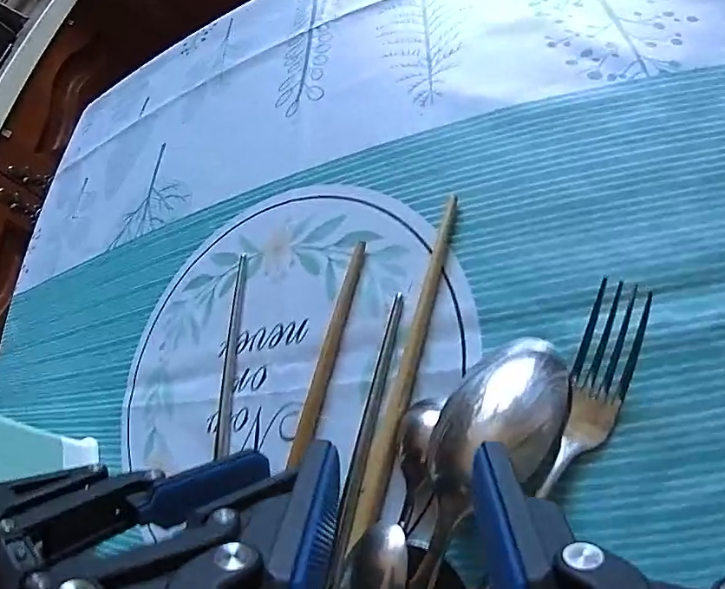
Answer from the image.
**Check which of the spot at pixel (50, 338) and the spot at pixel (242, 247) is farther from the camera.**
spot at pixel (50, 338)

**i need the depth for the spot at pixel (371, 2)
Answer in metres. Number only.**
0.326

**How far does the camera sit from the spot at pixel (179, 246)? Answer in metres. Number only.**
0.307

